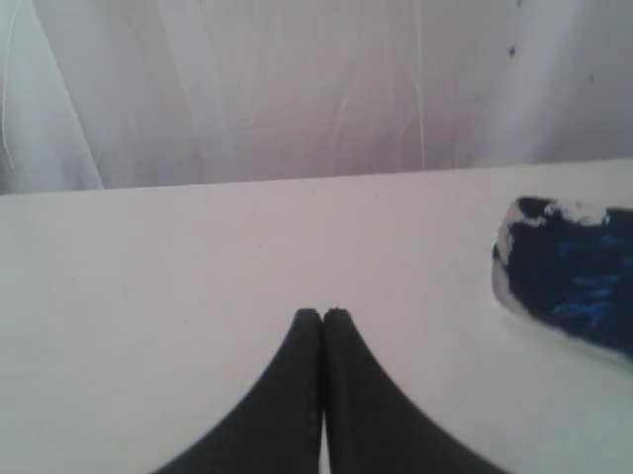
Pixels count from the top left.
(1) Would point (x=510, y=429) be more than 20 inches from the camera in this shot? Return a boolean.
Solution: False
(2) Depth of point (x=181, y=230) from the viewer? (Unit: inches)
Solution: Around 24.6 inches
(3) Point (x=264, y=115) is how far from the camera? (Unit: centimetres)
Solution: Around 76.7 centimetres
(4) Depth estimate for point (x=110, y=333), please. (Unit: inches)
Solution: Around 17.8 inches
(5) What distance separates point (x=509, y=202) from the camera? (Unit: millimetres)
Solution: Around 563 millimetres
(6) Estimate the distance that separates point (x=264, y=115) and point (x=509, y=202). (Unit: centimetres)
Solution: Around 39.3 centimetres
